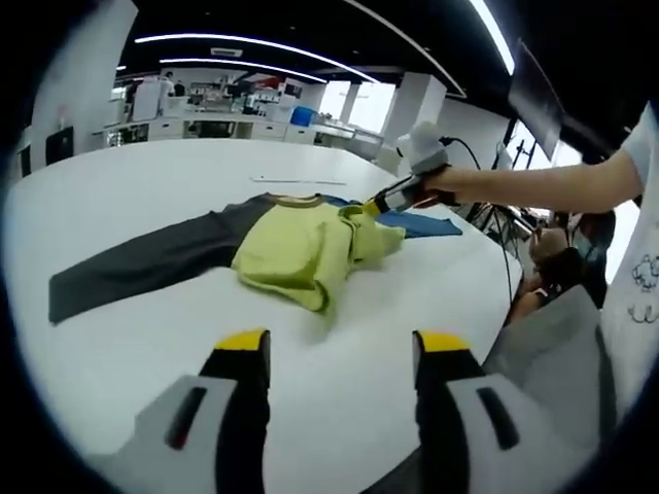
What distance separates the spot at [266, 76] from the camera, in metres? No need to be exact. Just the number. 5.05
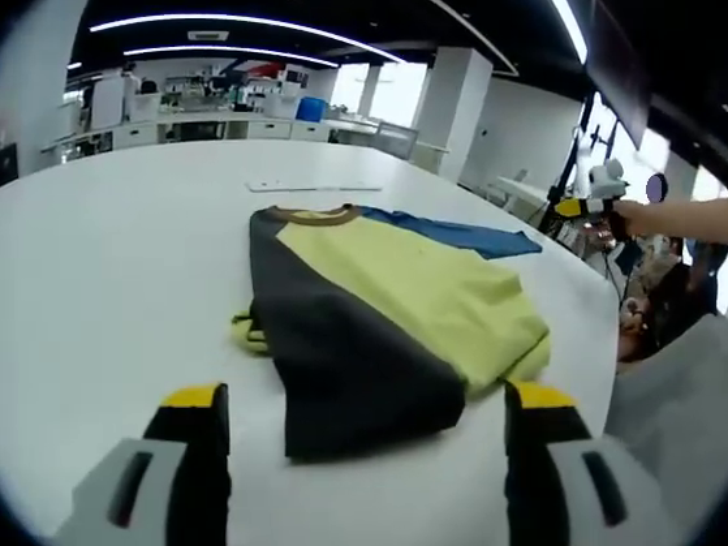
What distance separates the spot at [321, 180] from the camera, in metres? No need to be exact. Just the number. 0.56
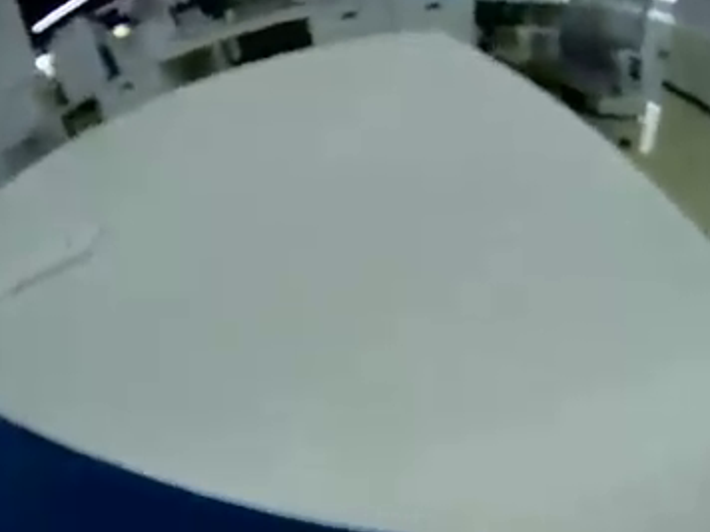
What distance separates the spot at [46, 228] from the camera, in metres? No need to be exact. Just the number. 0.42
